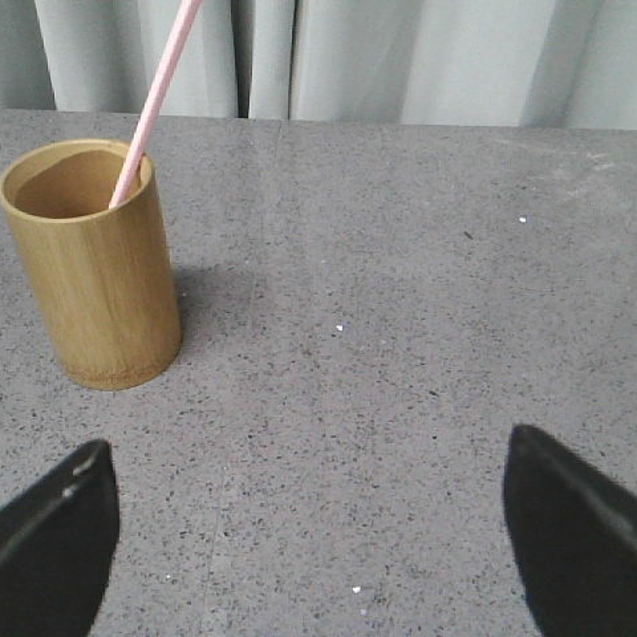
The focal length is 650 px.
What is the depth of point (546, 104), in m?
0.67
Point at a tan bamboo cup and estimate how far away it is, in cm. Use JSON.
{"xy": [96, 262], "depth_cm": 33.3}
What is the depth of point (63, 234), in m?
0.32
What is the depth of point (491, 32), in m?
0.62
